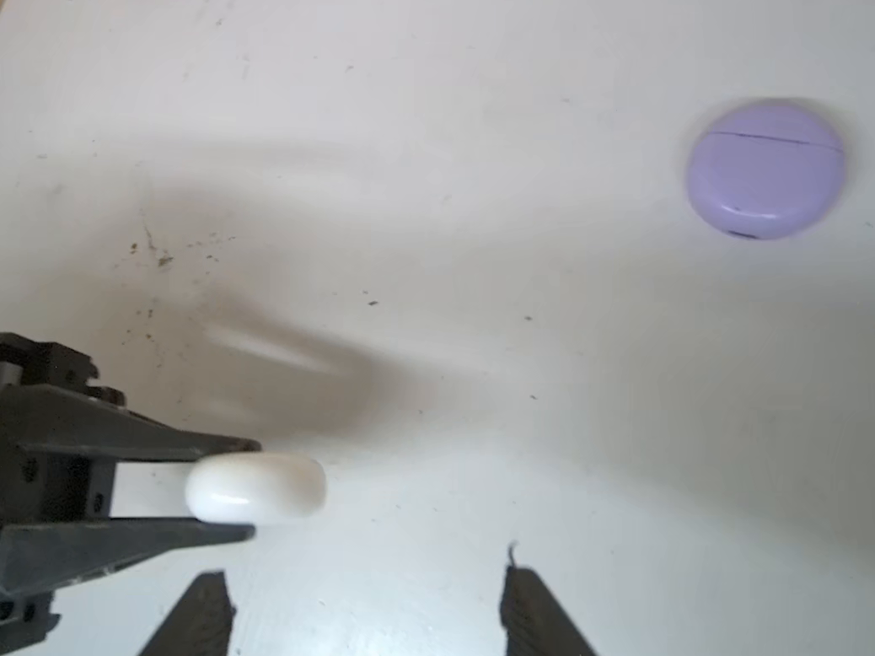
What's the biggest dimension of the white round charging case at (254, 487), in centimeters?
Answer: 5
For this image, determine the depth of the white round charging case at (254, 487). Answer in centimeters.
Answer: 19
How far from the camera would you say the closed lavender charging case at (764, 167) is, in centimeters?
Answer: 21
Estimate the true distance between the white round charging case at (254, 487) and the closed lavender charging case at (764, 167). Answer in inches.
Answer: 8
